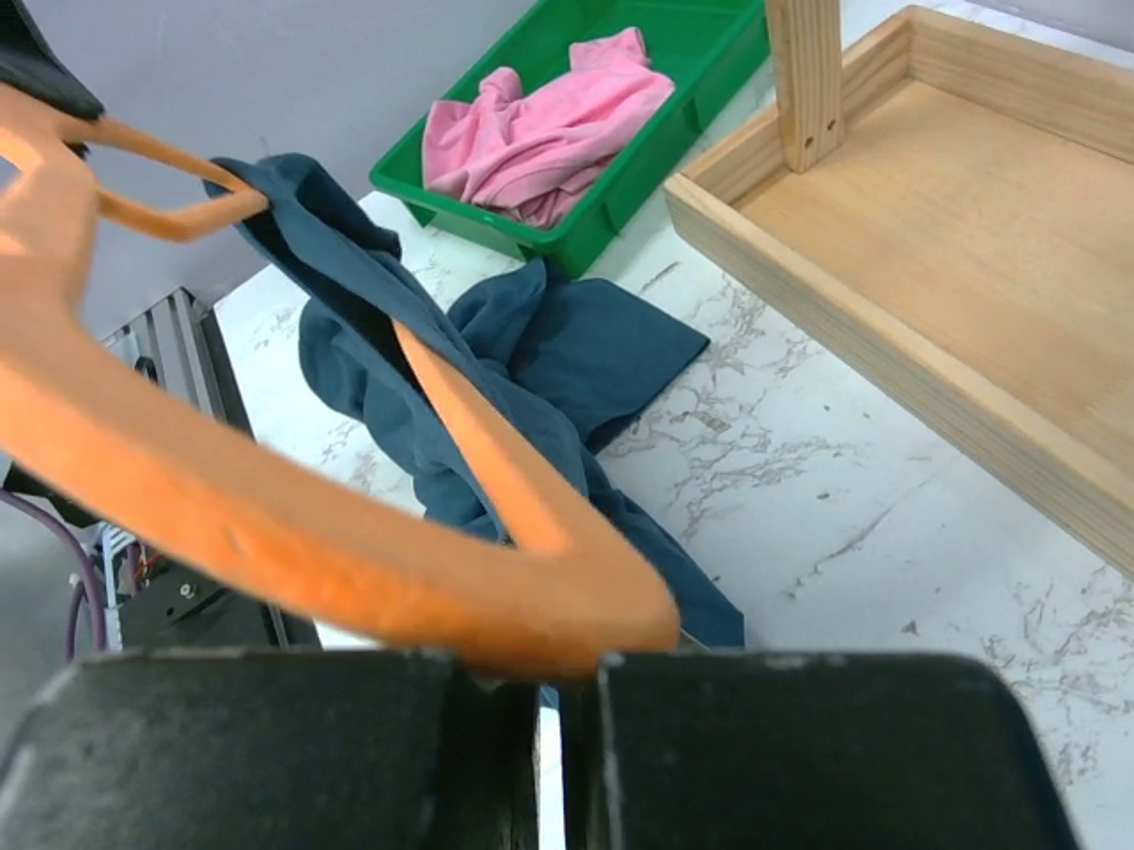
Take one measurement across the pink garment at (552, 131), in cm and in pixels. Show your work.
Physical span: about 21.3 cm
Endpoints: (443, 192), (657, 75)
Span in pixels = sqrt((657 - 443)^2 + (192 - 75)^2) = 244 px
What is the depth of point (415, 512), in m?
0.497
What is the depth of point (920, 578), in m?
0.361
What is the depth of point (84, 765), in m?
0.031
